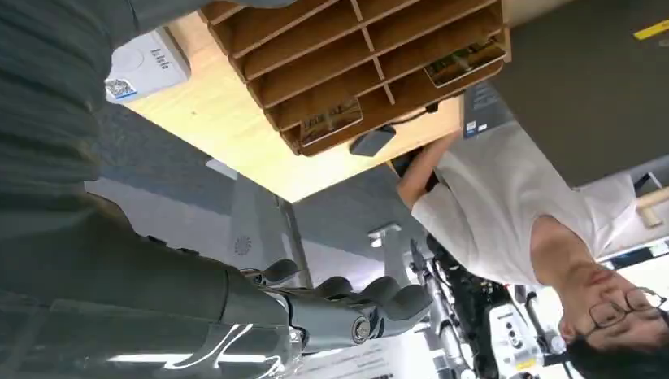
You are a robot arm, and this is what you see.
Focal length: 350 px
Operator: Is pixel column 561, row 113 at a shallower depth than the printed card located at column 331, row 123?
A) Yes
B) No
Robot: B) No
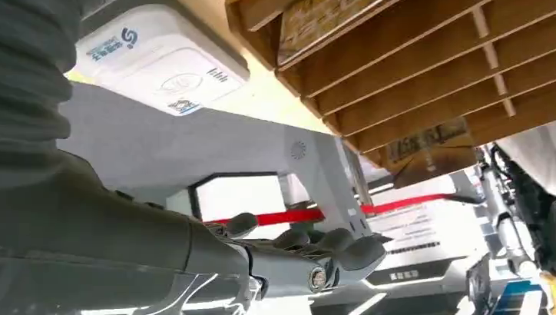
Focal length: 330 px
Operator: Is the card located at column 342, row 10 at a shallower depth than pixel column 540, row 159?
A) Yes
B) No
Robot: A) Yes
